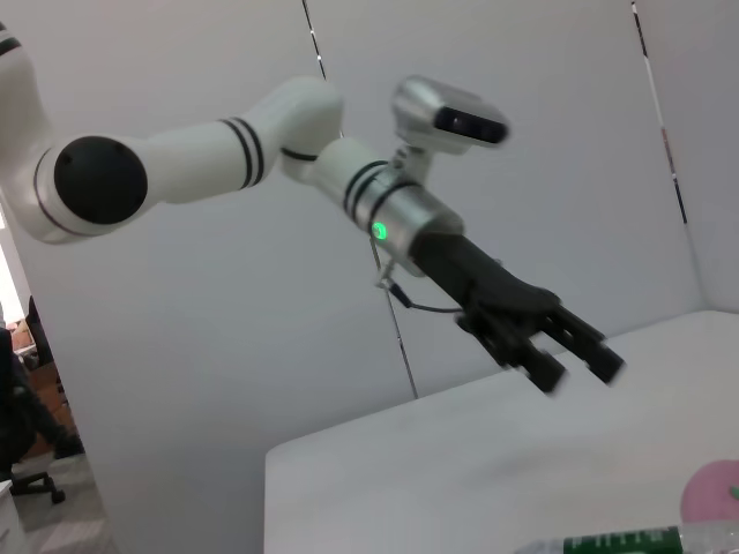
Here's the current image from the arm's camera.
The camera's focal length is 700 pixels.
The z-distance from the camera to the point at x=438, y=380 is 36.0 inches.
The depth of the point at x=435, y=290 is 35.6 inches.
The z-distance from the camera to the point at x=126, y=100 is 32.6 inches.
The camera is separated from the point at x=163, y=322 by 34.1 inches.
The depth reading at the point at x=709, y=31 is 30.6 inches.
